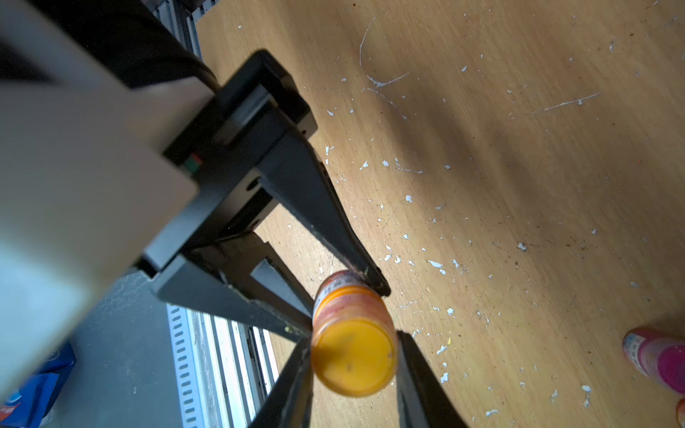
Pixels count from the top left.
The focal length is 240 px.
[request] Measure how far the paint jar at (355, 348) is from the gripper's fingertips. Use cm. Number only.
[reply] 1.8
